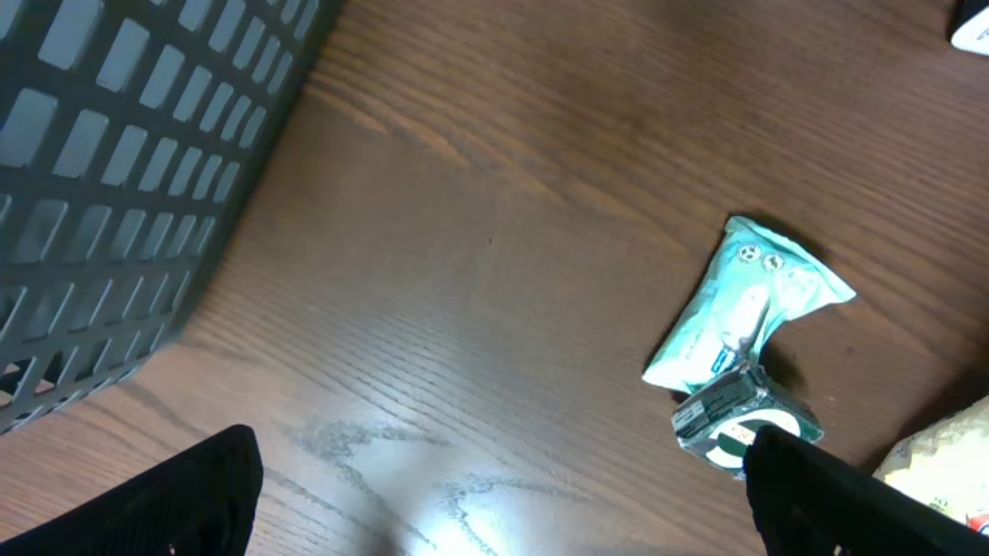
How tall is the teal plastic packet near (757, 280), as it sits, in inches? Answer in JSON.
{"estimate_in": 1.2}

